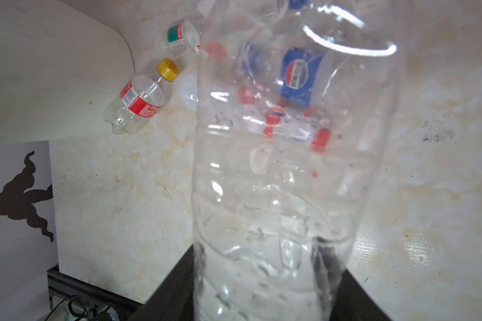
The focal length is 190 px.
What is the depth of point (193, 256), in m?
0.081
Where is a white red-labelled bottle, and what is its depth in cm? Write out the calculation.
Pixel: (143, 96)
Opposite edges: (112, 127), (175, 63)
Span in the image = √((175 − 112)² + (127 − 63)²) = 90 px
True span ≈ 15.6 cm
Depth = focal length × true span / span in the image = 190 × 15.6 / 90 = 32.9 cm
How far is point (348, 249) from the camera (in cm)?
24.7
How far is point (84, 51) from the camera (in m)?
0.312
